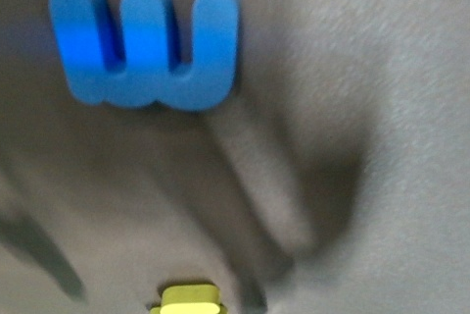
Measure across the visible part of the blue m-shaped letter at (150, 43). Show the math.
True size ≈ 3.6 cm
Endpoints: (57, 41), (236, 45)
Apparent size = √((236 − 57)² + (45 − 41)²) = 179 px
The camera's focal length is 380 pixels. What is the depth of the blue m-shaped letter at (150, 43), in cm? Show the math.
Distance from the camera = focal length × true size ÷ apparent size = 380 × 3.6 ÷ 179 = 7.6 cm
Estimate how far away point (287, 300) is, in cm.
14.1
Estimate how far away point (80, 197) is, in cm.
11.7
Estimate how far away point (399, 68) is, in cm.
7.8
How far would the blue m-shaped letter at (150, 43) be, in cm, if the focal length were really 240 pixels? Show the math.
Distance from the camera = focal length × true size ÷ apparent size = 240 × 3.6 ÷ 179 = 4.8 cm
